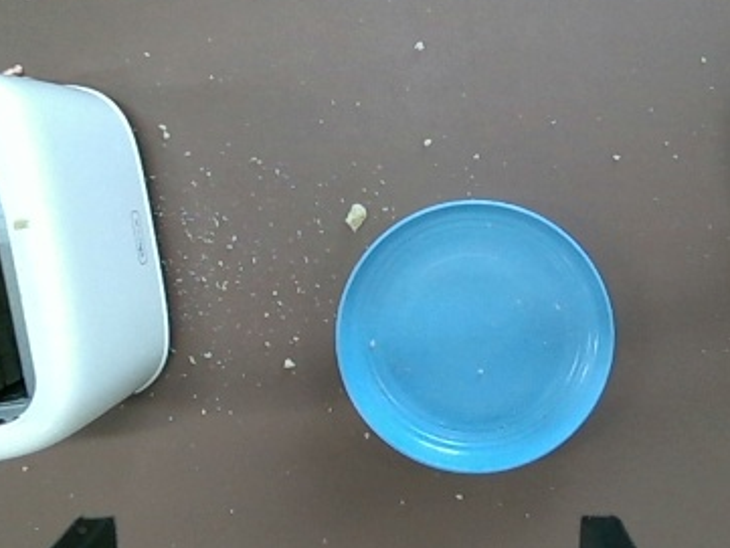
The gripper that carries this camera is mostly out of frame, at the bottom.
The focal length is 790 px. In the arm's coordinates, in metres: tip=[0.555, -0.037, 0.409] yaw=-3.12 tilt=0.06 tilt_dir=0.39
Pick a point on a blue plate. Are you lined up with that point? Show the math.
Blue plate: at (478, 318)
Spot straight below the gripper: (420, 260)
Error right in the image ≈ 0.041 m
Error up in the image ≈ -0.044 m
Image right, in the arm's axes = (cos(yaw), sin(yaw)) = (cos(-3.12), sin(-3.12)) = (-1.000, -0.022)
Image up, in the arm's axes = (-sin(yaw), cos(yaw)) = (0.022, -1.000)
Move = error right × image right + error up × image up = 0.041 × (-1.000, -0.022) + (-0.044) × (0.022, -1.000) = (-0.042, 0.043) m
Target = tip + move = (0.555, -0.037) + (-0.042, 0.043) = (0.513, 0.006) m
Distance to move = √((-0.042)² + 0.043²) = 0.060 m
Lined up (within 0.02 m)? 0.060 ≥ 0.02, so no
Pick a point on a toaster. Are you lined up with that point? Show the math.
Toaster: at (19, 168)
Spot straight below the gripper: (420, 260)
Error right in the image ≈ -0.211 m
Error up in the image ≈ 0.075 m
Image right, in the arm's axes = (cos(yaw), sin(yaw)) = (cos(-3.12), sin(-3.12)) = (-1.000, -0.022)
Image up, in the arm's axes = (-sin(yaw), cos(yaw)) = (0.022, -1.000)
Move = error right × image right + error up × image up = -0.211 × (-1.000, -0.022) + 0.075 × (0.022, -1.000) = (0.213, -0.070) m
Target = tip + move = (0.555, -0.037) + (0.213, -0.070) = (0.768, -0.107) m
Distance to move = √(0.213² + (-0.070)²) = 0.224 m
Lined up (within 0.02 m)? 0.224 ≥ 0.02, so no
